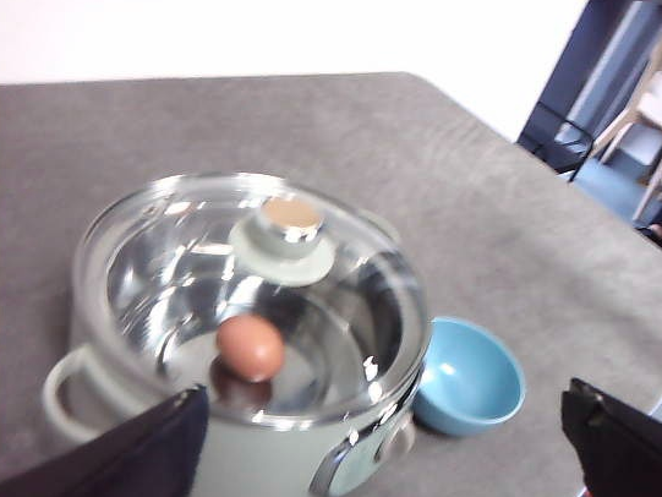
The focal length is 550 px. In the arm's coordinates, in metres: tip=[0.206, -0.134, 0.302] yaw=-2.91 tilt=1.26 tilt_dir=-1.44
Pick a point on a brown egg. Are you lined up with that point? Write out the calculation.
Brown egg: at (250, 345)
Going straight down, the gripper lands: below the image
Gap right in the image ≈ -0.041 m
Gap up in the image ≈ 0.207 m
Image right, in the arm's axes = (cos(yaw), sin(yaw)) = (cos(-2.91), sin(-2.91)) = (-0.973, -0.230)
Image up, in the arm's axes = (-sin(yaw), cos(yaw)) = (0.230, -0.973)
Move = gap right × image right + gap up × image up = -0.041 × (-0.973, -0.230) + 0.207 × (0.230, -0.973) = (0.088, -0.192) m
New position = tip + move = (0.206, -0.134) + (0.088, -0.192) = (0.294, -0.326) m
Distance to move = √(0.088² + (-0.192)²) = 0.211 m
Lined up (within 0.02 m)? 0.211 ≥ 0.02, so no
